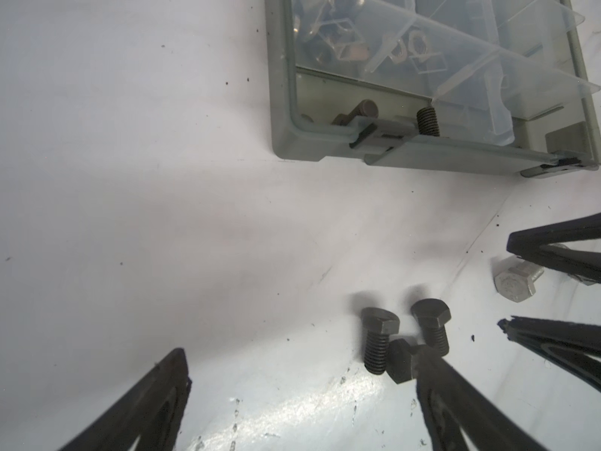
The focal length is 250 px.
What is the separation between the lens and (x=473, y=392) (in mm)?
71

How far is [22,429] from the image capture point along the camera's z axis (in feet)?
0.352

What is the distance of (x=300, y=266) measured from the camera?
15.8cm

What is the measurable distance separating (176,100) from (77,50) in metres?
0.049

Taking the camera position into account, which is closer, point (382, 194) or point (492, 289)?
point (382, 194)

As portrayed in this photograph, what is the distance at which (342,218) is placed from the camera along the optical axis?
0.173 m

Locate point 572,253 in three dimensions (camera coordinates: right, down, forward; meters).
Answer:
(0.158, 0.015, 0.145)

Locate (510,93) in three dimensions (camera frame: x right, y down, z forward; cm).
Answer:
(18.3, -10.8, 21.5)

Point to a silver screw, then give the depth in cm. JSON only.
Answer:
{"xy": [516, 280], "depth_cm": 20.5}

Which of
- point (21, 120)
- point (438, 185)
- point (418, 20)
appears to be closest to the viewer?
point (21, 120)

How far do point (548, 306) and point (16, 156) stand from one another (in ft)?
1.333

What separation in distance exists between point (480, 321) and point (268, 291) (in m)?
0.182

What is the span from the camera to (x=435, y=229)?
0.203 m

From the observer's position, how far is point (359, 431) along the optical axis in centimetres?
16.0

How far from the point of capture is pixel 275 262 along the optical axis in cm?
15.3

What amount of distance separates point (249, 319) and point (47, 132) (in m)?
0.131

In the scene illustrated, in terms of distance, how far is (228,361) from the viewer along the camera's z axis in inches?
5.42

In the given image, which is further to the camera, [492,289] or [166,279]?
[492,289]
